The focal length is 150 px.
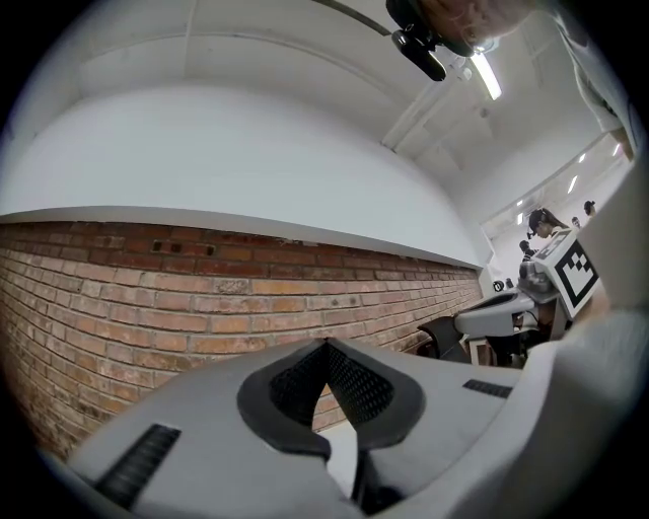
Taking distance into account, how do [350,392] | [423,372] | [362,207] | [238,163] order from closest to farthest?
[423,372] < [350,392] < [238,163] < [362,207]

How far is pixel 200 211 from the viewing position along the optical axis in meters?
0.343

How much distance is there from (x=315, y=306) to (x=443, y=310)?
999mm

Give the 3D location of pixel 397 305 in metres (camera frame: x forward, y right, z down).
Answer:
(0.723, 0.362, 0.235)

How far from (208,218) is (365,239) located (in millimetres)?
569

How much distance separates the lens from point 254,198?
1.425 feet

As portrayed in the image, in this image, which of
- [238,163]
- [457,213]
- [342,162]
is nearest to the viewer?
[238,163]

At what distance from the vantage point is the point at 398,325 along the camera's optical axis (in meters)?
0.672

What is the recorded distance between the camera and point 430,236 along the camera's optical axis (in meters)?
0.945

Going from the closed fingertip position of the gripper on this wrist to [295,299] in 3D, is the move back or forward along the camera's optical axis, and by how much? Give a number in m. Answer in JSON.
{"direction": "forward", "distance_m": 0.405}

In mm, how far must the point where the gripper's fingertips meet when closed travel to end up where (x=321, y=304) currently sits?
456

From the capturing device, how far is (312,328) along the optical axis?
499 mm

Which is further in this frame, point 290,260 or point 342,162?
point 342,162

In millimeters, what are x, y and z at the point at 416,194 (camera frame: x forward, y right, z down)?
(1187, 805, -590)

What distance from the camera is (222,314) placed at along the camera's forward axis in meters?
0.390

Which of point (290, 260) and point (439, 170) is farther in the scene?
point (439, 170)

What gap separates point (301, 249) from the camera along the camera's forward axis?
1.986ft

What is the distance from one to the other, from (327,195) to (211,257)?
491mm

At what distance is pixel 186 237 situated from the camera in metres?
0.413

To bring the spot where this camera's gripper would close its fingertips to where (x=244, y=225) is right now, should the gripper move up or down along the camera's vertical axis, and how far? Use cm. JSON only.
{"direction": "up", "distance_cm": 16.2}

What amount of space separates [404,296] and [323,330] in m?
0.514

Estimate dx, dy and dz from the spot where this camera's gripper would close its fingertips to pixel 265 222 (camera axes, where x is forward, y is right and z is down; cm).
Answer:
(33.1, -19.5, -16.8)

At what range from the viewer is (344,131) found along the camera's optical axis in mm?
1073

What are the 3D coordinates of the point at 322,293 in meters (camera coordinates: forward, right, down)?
(0.572, -0.013, 0.129)

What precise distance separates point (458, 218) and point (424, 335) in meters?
2.197

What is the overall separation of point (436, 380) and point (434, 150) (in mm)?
2941

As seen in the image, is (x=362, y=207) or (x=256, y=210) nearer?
(x=256, y=210)
